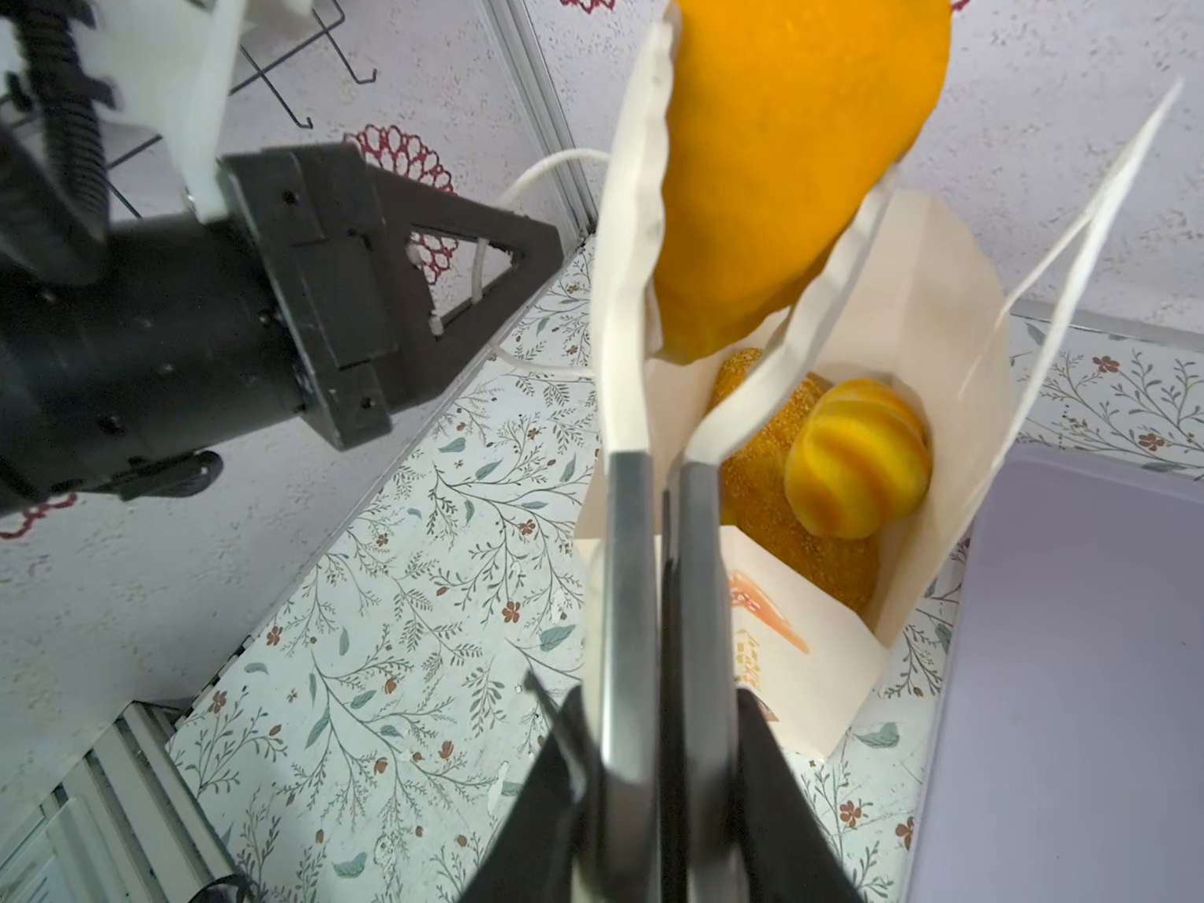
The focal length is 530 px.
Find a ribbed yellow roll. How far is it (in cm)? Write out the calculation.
Position in the image: (860, 454)
Edges: (786, 497), (924, 421)
Size in pixels = sqrt((924 - 786)**2 + (497 - 421)**2) = 158 px
True size ~ 7.9 cm
Distance = focal length * true size / size in pixels = 530 * 7.9 / 158 = 26.5 cm
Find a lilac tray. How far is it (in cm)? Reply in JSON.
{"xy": [1181, 747], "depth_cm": 31.2}
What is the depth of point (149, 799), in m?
0.453
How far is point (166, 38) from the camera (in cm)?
12.8
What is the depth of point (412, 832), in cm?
39.1
